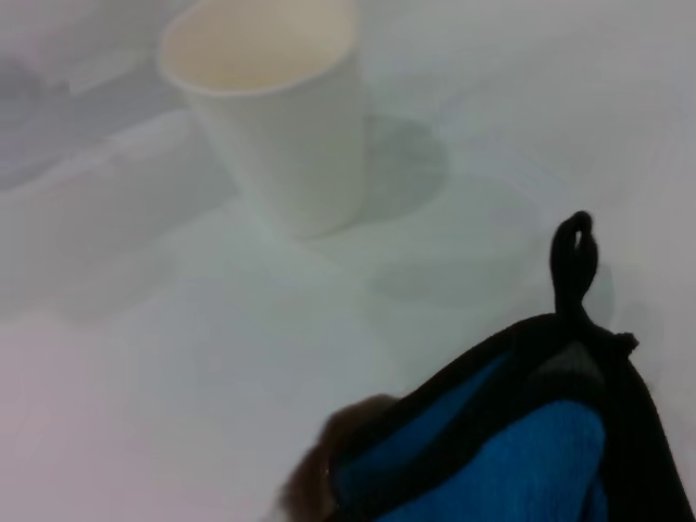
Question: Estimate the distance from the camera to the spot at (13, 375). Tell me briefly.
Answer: That's 25.7 cm.

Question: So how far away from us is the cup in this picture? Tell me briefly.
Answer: About 21.5 cm.

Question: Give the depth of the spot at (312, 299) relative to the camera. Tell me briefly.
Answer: Roughly 25.9 cm from the viewpoint.

